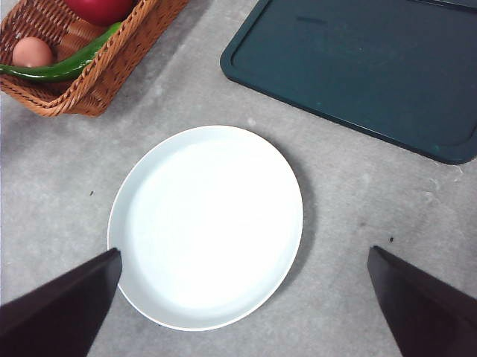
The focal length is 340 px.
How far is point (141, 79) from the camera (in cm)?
40.8
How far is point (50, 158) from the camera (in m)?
0.403
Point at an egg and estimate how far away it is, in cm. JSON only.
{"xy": [32, 52], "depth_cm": 41.6}
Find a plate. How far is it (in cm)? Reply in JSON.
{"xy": [205, 227], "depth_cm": 31.2}
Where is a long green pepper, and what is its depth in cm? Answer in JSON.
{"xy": [63, 67], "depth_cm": 39.9}
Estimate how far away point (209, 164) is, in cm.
33.3
